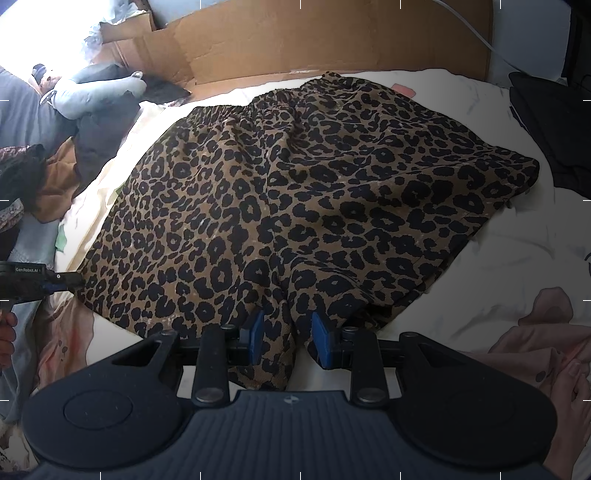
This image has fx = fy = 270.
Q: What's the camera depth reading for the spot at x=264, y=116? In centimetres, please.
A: In this image, the depth of the spot at x=264, y=116 is roughly 38.5 cm.
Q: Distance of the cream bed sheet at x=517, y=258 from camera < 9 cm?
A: No
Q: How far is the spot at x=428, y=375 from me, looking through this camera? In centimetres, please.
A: From the viewpoint of this photo, the spot at x=428, y=375 is 6.0 cm away.
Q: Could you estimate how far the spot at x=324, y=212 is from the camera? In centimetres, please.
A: In camera coordinates, the spot at x=324, y=212 has a depth of 27.3 cm.
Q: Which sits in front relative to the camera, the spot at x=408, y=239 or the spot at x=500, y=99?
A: Depth-wise, of the spot at x=408, y=239 and the spot at x=500, y=99, the nearer is the spot at x=408, y=239.
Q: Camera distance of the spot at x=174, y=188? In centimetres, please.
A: The z-distance from the camera to the spot at x=174, y=188 is 37.4 cm.
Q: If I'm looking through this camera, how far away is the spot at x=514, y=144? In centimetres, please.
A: From the lens, the spot at x=514, y=144 is about 28.2 cm away.
